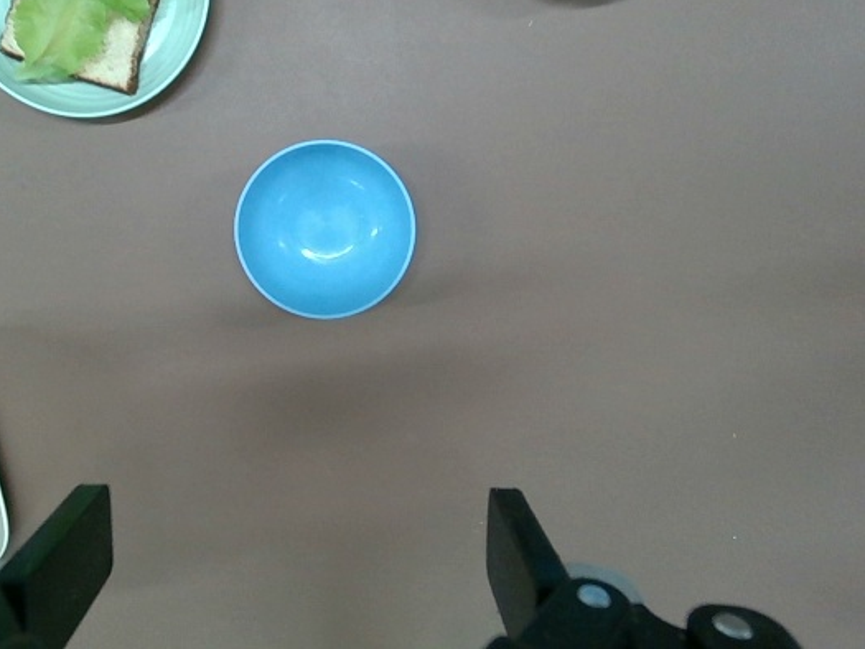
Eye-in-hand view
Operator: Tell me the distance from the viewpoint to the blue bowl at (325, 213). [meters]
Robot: ~0.51 meters
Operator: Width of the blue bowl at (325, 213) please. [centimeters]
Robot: ~13 centimeters
